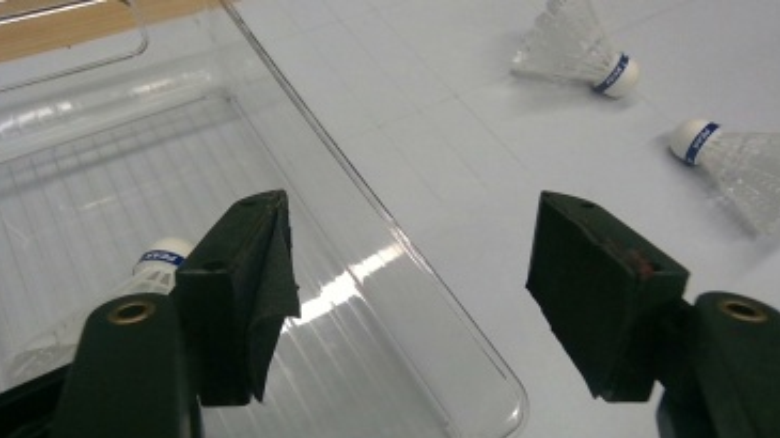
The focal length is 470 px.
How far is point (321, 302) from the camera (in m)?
0.22
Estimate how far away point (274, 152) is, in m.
0.27
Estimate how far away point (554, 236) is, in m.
0.10
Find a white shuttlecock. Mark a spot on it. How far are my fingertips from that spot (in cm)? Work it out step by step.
Where the fingertips would meet: pixel (410, 236), depth ≈ 10.8 cm
White shuttlecock: pixel (567, 52), depth ≈ 29.4 cm
Forward = object depth - fingertip depth = 29.4 - 10.8 = 18.6 cm
Right of the fingertips ≈ 10.8 cm
Down from the fingertips ≈ -12.6 cm
Straight-line distance = sqrt(forward^2 + right^2 + down^2) = sqrt(18.6^2 + 10.8^2 + (-12.6)^2) = 24.9 cm
